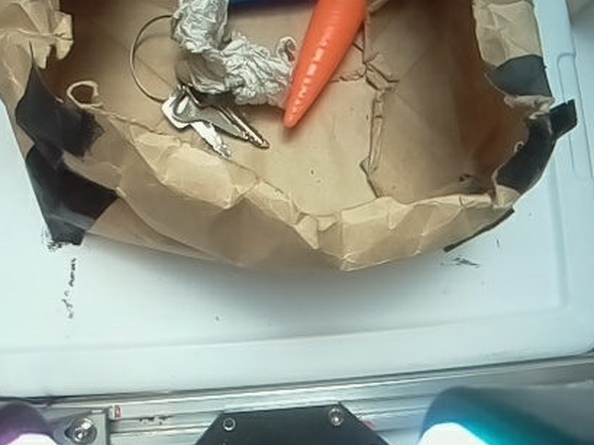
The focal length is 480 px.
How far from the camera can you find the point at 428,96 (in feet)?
1.041

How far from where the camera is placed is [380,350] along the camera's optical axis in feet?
0.944

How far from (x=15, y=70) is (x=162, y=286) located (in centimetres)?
13.9

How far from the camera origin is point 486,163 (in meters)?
0.293

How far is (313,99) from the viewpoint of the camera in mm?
299

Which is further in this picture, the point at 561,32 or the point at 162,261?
the point at 561,32

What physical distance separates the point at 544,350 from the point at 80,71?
334mm

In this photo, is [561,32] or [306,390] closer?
[306,390]

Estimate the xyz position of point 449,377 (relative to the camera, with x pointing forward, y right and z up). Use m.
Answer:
(0.293, 0.093, -0.093)

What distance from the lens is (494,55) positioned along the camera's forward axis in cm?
21.7

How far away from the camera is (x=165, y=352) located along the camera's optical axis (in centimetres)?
26.9

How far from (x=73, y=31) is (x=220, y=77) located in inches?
4.12

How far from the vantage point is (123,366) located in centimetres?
26.4

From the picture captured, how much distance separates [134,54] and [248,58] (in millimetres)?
76

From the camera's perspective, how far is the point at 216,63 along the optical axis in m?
0.266

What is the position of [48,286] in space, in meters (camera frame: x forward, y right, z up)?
(0.265, -0.147, -0.037)

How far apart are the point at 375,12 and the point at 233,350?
0.230 m

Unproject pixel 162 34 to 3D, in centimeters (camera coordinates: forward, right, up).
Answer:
(29.7, -8.3, 11.8)

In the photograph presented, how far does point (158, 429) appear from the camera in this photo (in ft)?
0.862

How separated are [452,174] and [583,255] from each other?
98 millimetres
